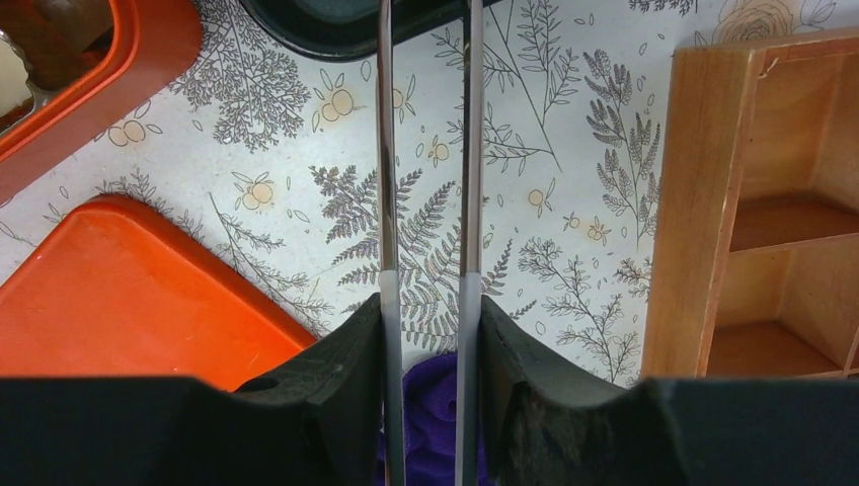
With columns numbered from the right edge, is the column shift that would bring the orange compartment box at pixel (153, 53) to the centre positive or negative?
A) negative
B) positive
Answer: A) negative
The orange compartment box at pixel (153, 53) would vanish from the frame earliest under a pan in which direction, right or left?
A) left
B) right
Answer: B) right
